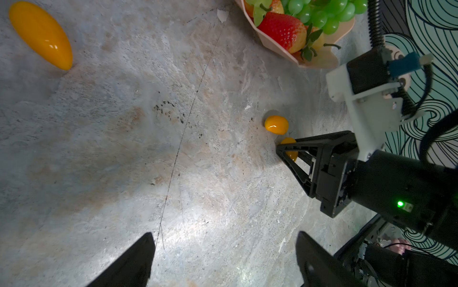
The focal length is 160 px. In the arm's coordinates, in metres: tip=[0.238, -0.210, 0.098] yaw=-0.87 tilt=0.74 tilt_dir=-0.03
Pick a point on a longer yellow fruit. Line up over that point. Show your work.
Longer yellow fruit: pixel (40, 35)
Spot straight below the gripper: (181, 201)
Offset right in the image ≈ -0.102 m
Offset up in the image ≈ 0.121 m
Image right, in the arm's axes = (cos(yaw), sin(yaw)) = (cos(-0.87), sin(-0.87)) = (0.645, -0.764)
Image up, in the arm's axes = (-sin(yaw), cos(yaw)) = (0.764, 0.645)
Move = offset right * image right + offset up * image up = -0.102 * (0.645, -0.764) + 0.121 * (0.764, 0.645) = (0.027, 0.156) m
Target = tip + move = (0.238, -0.210) + (0.027, 0.156) = (0.265, -0.054) m
Length of the move = sqrt(0.027^2 + 0.156^2) = 0.158 m
Already lined up (within 0.02 m)? 0.158 >= 0.02, so no
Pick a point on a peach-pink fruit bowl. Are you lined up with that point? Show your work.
Peach-pink fruit bowl: pixel (320, 60)
Spot straight below the gripper: (181, 201)
Offset right in the image ≈ 0.163 m
Offset up in the image ≈ 0.164 m
Image right, in the arm's axes = (cos(yaw), sin(yaw)) = (cos(-0.87), sin(-0.87)) = (0.645, -0.764)
Image up, in the arm's axes = (-sin(yaw), cos(yaw)) = (0.764, 0.645)
Move = offset right * image right + offset up * image up = 0.163 * (0.645, -0.764) + 0.164 * (0.764, 0.645) = (0.230, -0.019) m
Target = tip + move = (0.238, -0.210) + (0.230, -0.019) = (0.468, -0.229) m
Length of the move = sqrt(0.230^2 + (-0.019)^2) = 0.231 m
Lined up (within 0.02 m)? 0.231 >= 0.02, so no
